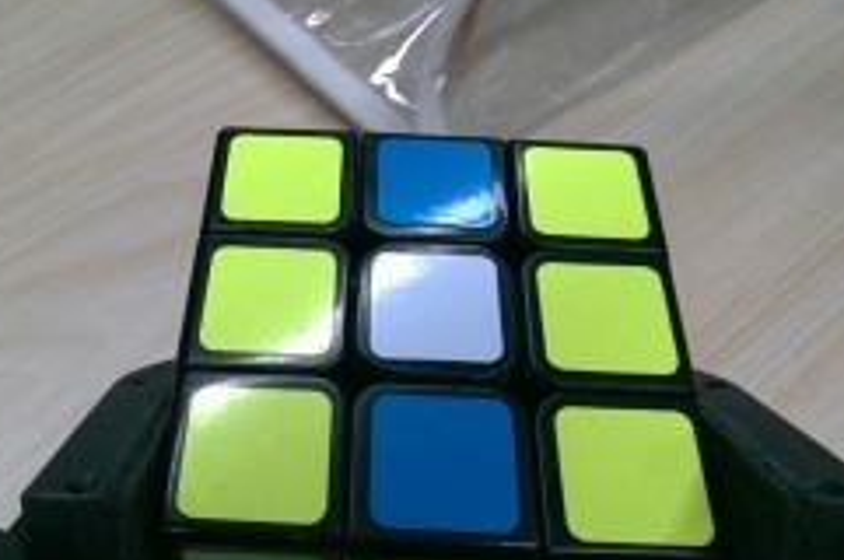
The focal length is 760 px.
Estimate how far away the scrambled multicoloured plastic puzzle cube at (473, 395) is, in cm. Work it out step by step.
Actual size ≈ 5.0 cm
Opposite edges: (180, 395), (691, 395)
Apparent size = 691 − 180 = 511 px
Distance from the camera = focal length × actual size ÷ apparent size = 760 × 5.0 ÷ 511 = 7.4 cm
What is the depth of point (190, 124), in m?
0.197
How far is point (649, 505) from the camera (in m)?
0.069
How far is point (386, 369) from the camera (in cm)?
7.5
